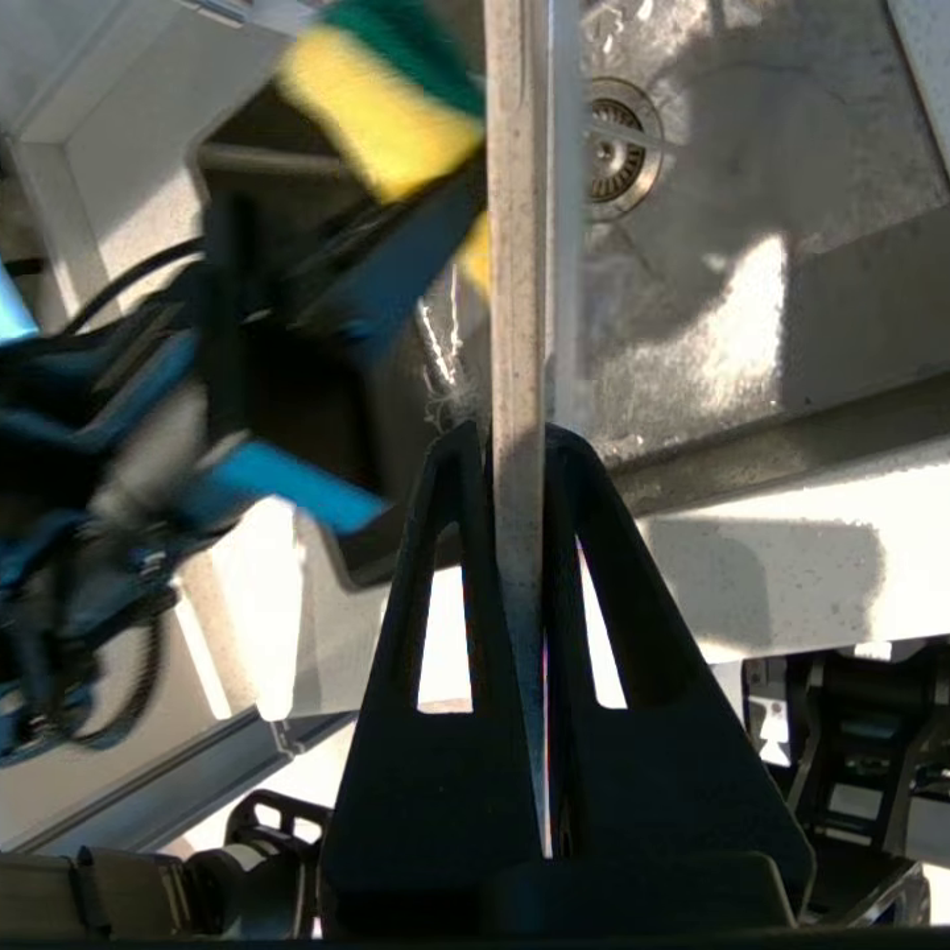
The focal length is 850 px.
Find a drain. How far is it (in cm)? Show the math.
Position in the image: (619, 160)
Edges: (623, 81), (626, 211)
Apparent size = √((626 − 623)² + (211 − 81)²) = 130 px
Physical size ≈ 10.1 cm
Distance = focal length × physical size ÷ apparent size = 850 × 10.1 ÷ 130 = 66.0 cm
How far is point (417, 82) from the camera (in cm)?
22.8
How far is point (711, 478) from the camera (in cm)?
59.5
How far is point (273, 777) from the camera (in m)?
0.88
